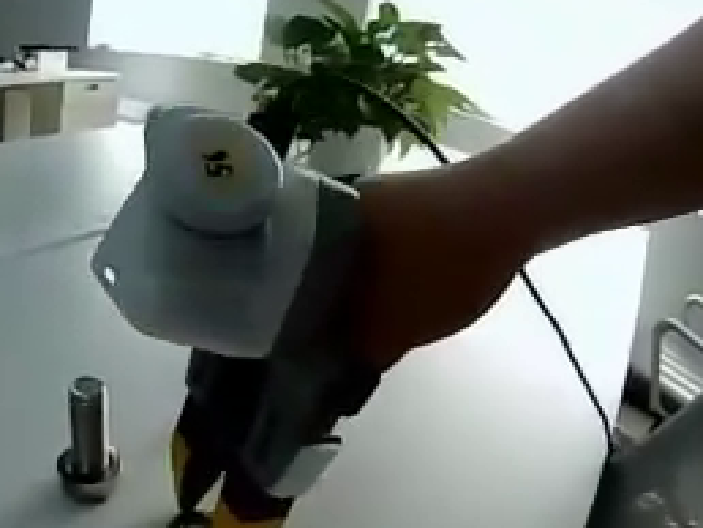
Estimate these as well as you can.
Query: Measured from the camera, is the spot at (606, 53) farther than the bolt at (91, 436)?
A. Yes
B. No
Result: A
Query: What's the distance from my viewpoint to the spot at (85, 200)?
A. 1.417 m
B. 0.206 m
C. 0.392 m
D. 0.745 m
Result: D
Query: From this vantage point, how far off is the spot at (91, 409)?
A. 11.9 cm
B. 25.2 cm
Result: B
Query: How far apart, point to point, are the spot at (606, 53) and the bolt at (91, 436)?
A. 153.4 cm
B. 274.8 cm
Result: B
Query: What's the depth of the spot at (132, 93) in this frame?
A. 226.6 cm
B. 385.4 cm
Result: B
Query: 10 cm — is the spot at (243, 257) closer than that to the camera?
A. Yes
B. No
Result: B
